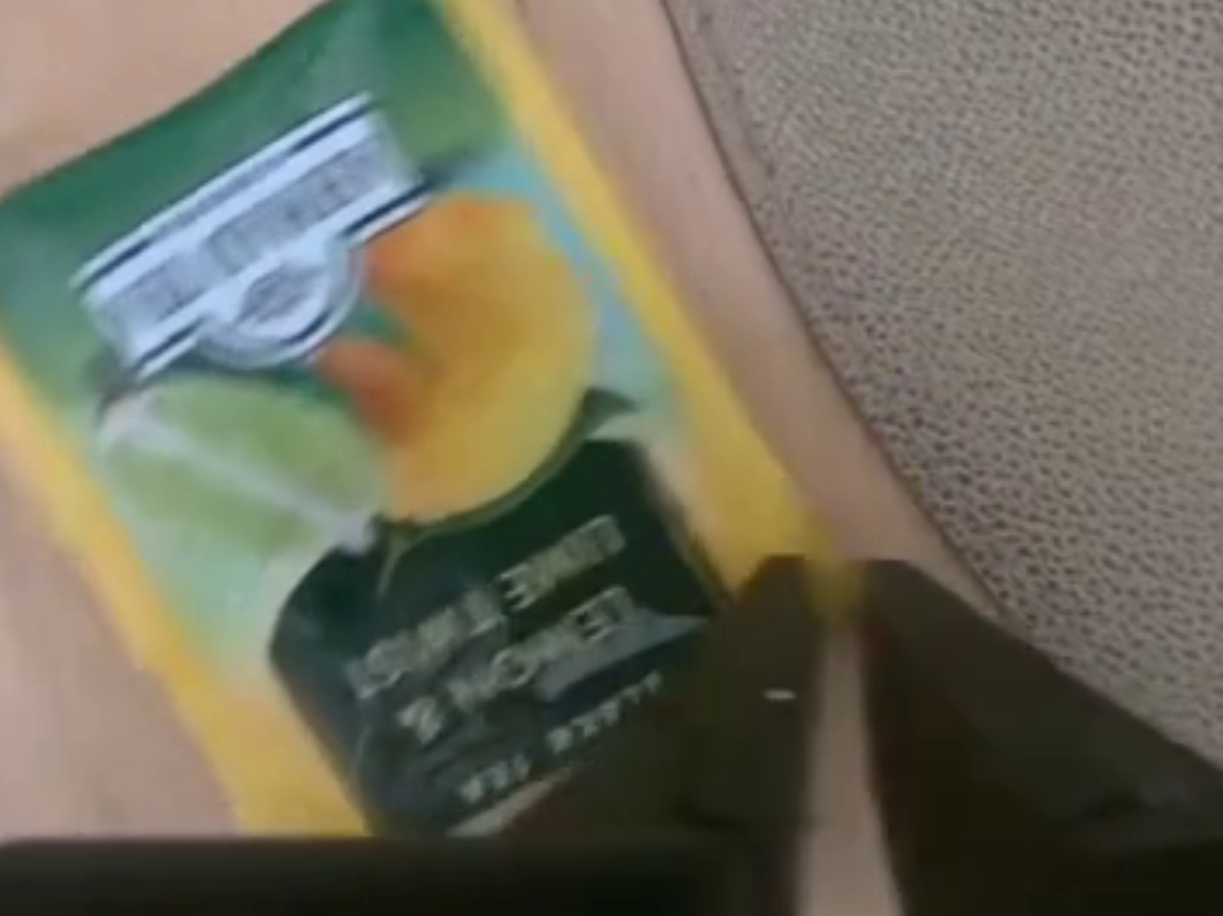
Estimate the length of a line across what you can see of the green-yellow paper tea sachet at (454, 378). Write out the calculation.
True span: about 6.5 cm
Opposite edges: (102, 593), (651, 259)
Span in pixels = sqrt((651 - 102)^2 + (593 - 259)^2) = 643 px
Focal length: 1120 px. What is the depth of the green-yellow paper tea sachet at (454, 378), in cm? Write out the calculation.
Distance = focal length * true span / span in pixels = 1120 * 6.5 / 643 = 11.3 cm
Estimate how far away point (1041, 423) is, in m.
0.111
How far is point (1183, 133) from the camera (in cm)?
11.0
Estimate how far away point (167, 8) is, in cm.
11.5
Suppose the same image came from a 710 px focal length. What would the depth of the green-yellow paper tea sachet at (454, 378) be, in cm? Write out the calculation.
Distance = focal length * true span / span in pixels = 710 * 6.5 / 643 = 7.2 cm
